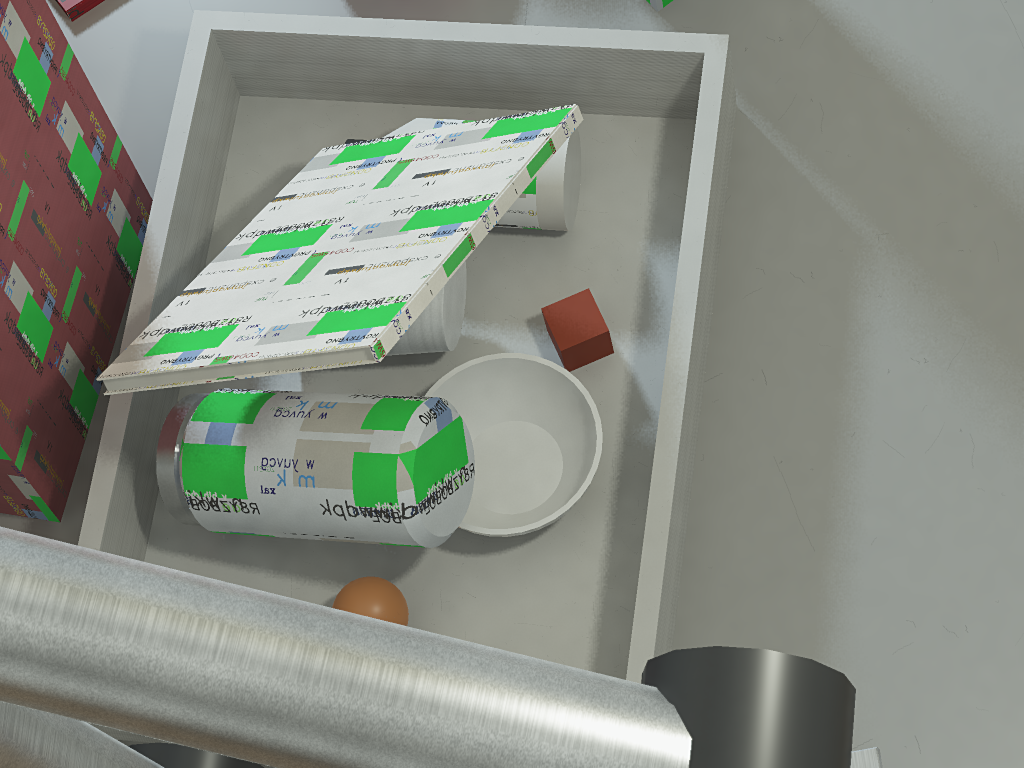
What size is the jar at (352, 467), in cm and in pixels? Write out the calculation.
Physical size ≈ 16.5 cm
Opposite edges: (156, 455), (474, 475)
Size in pixels = √((474 - 156)² + (475 - 455)²) = 319 px
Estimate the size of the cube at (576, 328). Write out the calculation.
Physical size ≈ 3.9 cm
Opposite edges: (564, 298), (591, 362)
Size in pixels = √((591 - 564)² + (362 - 298)²) = 69 px
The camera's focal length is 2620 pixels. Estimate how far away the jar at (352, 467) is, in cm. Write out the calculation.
Depth = focal length × physical size / size in pixels = 2620 × 16.5 / 319 = 135.5 cm
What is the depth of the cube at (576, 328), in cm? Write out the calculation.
Depth = focal length × physical size / size in pixels = 2620 × 3.9 / 69 = 148.1 cm
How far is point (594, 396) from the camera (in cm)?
141.1
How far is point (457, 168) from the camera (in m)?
1.330
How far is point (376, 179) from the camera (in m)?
1.359
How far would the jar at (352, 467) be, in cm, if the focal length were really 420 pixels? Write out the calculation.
Depth = focal length × physical size / size in pixels = 420 × 16.5 / 319 = 21.7 cm
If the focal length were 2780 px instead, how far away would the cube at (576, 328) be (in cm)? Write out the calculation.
Depth = focal length × physical size / size in pixels = 2780 × 3.9 / 69 = 157.1 cm
